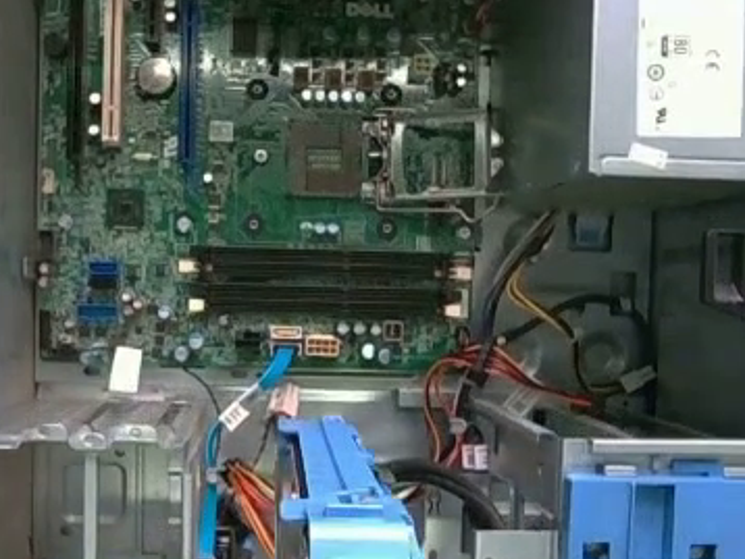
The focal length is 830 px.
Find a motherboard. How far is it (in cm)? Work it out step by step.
Location: (265, 127)
Edge pixels: (40, 135), (490, 143)
Size in pixels = sqrt((490 - 40)**2 + (143 - 135)**2) = 450 px
Physical size ~ 24.6 cm
Depth = focal length * physical size / size in pixels = 830 * 24.6 / 450 = 45.4 cm
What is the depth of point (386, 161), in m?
0.459
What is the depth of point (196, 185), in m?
0.460
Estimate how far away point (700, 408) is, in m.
0.403
